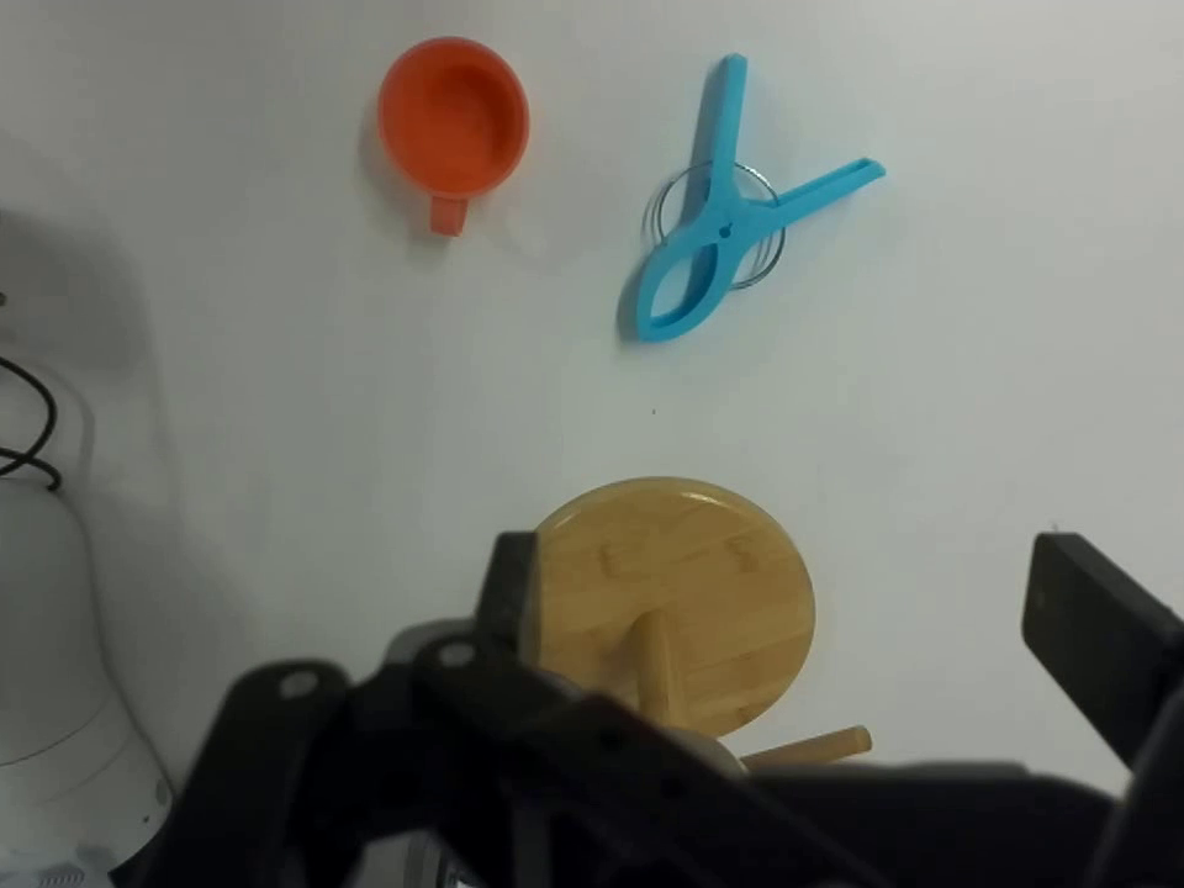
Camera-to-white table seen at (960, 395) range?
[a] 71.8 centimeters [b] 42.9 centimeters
[b]
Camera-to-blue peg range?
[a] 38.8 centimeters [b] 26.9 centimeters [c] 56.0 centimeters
[a]
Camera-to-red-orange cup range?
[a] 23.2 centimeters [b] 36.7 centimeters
[b]
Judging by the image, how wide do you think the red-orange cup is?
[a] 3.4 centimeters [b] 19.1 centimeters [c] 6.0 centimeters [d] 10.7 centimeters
[c]
